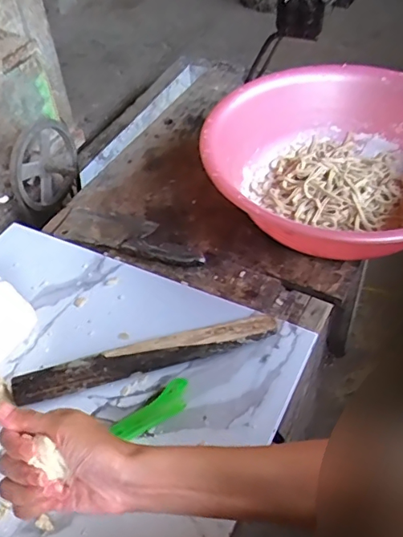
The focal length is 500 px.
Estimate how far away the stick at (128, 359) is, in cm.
58.3
